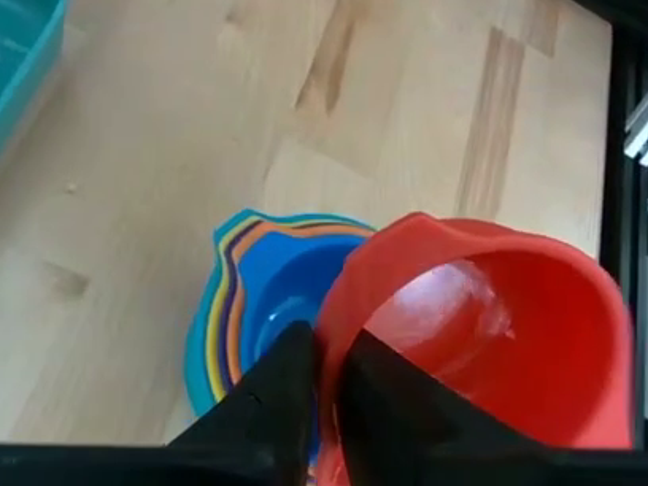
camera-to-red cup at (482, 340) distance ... 12.7 cm.
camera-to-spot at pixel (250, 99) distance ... 23.5 cm.
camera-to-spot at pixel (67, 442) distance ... 16.3 cm.
